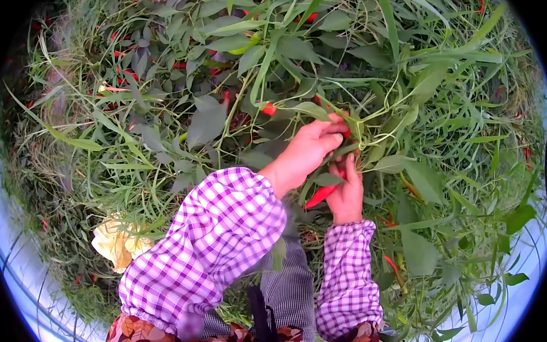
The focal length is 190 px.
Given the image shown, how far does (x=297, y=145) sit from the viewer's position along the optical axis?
0.794 feet

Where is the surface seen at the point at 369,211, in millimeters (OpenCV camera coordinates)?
(260, 110, 455)

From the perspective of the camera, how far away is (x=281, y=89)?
393 mm

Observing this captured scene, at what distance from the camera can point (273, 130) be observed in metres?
0.417

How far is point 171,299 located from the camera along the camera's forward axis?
131 mm

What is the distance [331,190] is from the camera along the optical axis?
0.352 metres

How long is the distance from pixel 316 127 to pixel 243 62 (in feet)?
0.473

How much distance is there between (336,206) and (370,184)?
165 millimetres

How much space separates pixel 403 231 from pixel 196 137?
1.022 ft

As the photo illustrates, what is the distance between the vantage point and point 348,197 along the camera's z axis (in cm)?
31.9

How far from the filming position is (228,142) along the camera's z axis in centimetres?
49.9

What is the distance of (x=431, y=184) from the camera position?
0.209m

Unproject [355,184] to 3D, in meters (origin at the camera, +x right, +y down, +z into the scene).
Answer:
(0.146, 0.024, 0.315)

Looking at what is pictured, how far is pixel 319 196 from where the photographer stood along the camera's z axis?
0.358 meters

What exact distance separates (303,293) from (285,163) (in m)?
0.420

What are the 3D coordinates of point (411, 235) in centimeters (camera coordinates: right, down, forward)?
(17.0, 8.0, 17.6)

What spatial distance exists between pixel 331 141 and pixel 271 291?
0.454 metres
